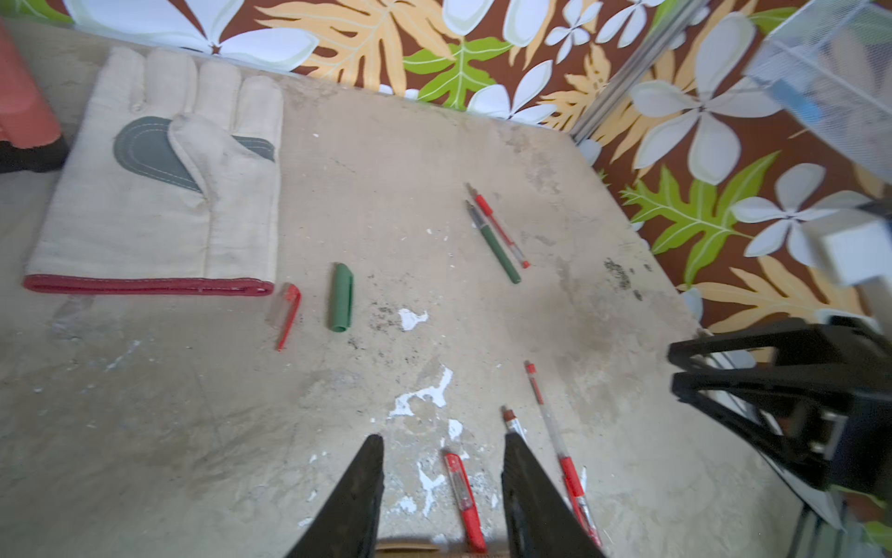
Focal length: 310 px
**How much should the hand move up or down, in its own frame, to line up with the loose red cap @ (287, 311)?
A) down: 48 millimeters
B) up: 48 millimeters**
A

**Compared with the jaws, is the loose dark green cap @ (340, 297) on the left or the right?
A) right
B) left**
B

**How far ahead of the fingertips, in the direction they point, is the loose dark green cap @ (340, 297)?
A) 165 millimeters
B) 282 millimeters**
A

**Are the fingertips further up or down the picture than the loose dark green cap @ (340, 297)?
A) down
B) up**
A

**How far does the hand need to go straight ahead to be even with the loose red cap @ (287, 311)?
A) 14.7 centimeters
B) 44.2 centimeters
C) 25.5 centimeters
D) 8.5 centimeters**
A

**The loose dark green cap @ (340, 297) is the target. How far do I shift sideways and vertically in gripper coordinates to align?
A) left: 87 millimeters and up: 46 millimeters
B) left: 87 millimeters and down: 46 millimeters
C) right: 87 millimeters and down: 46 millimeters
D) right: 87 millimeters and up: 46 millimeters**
B

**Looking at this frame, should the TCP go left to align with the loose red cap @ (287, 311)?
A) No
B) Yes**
B

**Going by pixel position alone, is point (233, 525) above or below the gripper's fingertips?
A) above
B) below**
B

